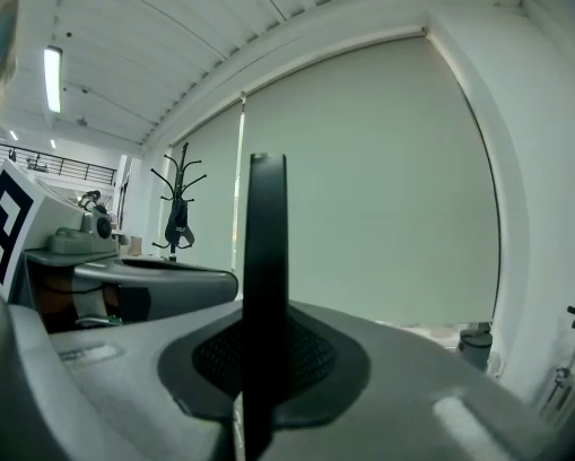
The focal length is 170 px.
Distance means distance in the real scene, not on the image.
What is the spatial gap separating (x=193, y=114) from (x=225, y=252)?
192.1 centimetres

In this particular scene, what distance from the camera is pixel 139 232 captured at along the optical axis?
239.5 centimetres

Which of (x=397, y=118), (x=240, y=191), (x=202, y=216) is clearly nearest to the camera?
(x=397, y=118)

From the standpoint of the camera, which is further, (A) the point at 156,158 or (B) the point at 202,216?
(A) the point at 156,158

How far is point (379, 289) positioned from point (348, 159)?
2.665 ft

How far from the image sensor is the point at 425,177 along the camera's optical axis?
2.648 ft

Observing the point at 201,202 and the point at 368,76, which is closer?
the point at 368,76

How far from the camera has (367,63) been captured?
35.89 inches

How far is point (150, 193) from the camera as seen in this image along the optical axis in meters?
2.203

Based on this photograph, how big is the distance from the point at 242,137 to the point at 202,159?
26.55 inches

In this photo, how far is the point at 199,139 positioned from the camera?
1.897m

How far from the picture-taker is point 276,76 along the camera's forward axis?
127.6 centimetres

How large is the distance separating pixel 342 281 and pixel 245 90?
202.5 centimetres

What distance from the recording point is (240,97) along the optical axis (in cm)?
151.6

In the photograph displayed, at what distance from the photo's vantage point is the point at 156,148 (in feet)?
7.528

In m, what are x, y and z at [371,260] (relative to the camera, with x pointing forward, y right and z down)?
(0.952, 0.485, 0.179)

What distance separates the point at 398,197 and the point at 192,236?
4.594 ft

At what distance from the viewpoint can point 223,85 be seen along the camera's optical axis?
1.425m

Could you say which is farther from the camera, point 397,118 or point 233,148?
point 233,148

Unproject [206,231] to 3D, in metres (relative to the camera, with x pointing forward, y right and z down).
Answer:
(1.687, -0.859, 0.018)

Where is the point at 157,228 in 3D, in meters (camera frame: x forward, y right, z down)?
(2.328, -2.100, 0.015)

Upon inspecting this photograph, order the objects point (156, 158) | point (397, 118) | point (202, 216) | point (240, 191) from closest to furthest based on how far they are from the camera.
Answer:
point (397, 118), point (240, 191), point (202, 216), point (156, 158)

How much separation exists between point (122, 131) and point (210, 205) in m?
2.746
